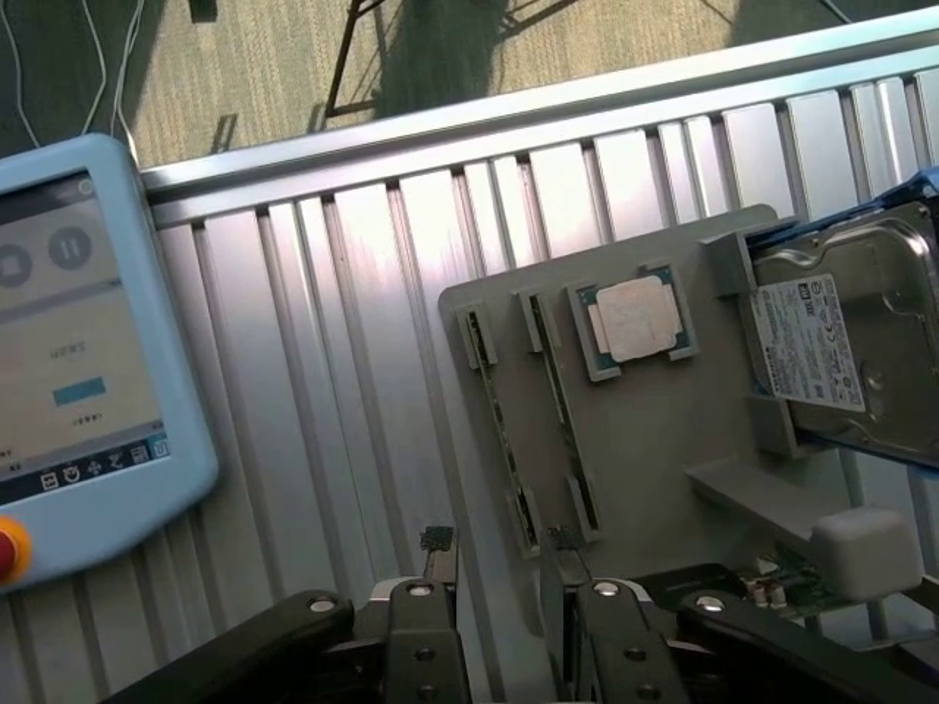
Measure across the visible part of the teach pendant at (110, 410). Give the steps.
Actual span ≈ 23.2 cm
Edge pixels: (110, 137), (110, 558)
Span in pixels = 558 − 137 = 421 px
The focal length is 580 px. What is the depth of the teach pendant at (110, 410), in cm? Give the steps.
Depth = focal length × actual span ÷ span in pixels = 580 × 23.2 ÷ 421 = 32.0 cm
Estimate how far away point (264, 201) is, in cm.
34.6
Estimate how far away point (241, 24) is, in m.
1.173
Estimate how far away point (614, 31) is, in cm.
117.6
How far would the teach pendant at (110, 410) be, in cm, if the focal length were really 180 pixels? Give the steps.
Depth = focal length × actual span ÷ span in pixels = 180 × 23.2 ÷ 421 = 9.9 cm
